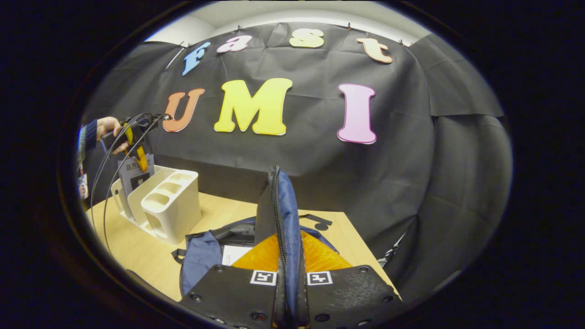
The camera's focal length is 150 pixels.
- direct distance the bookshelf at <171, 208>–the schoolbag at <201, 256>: 15 centimeters
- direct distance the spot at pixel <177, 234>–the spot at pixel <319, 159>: 56 centimeters
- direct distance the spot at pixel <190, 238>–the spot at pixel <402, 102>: 97 centimeters
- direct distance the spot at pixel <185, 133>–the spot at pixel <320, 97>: 70 centimeters
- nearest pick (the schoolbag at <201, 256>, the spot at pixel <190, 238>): the schoolbag at <201, 256>
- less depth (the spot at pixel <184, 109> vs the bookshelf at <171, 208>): the bookshelf at <171, 208>
